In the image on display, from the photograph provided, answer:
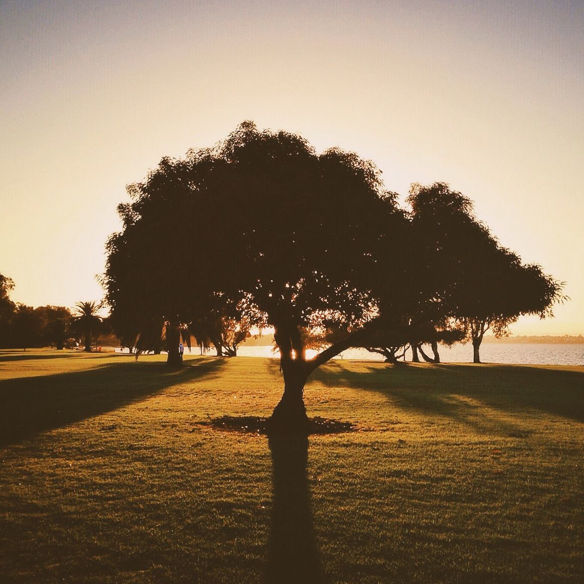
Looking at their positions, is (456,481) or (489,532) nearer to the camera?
(489,532)

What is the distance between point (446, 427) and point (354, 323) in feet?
16.2

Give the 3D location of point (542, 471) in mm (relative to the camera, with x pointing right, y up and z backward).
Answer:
(5752, -4111, -10403)

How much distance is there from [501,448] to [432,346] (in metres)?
60.5

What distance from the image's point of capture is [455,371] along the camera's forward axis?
4477cm

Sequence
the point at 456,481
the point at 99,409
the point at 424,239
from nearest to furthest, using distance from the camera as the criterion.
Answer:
the point at 456,481 < the point at 424,239 < the point at 99,409

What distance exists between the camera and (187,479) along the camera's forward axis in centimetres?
980

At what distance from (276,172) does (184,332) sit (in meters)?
44.7

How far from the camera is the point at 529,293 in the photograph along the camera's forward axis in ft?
51.9

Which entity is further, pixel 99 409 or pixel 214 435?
pixel 99 409

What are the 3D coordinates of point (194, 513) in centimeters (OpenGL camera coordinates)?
(-166, -378, -785)

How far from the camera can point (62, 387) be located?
28.7 metres

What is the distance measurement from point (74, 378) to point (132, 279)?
23.1 metres

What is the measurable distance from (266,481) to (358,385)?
907 inches

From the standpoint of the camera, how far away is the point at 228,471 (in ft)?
34.4

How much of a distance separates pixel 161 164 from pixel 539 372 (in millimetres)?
40659

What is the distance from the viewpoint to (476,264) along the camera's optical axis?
15416mm

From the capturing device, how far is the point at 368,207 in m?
14.1

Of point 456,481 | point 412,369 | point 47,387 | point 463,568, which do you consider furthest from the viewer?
point 412,369

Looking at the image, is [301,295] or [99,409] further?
[99,409]

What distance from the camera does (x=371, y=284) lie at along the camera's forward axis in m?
14.5

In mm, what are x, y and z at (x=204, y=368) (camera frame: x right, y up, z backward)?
(-8846, -7716, -46925)

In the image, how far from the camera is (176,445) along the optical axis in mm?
13021
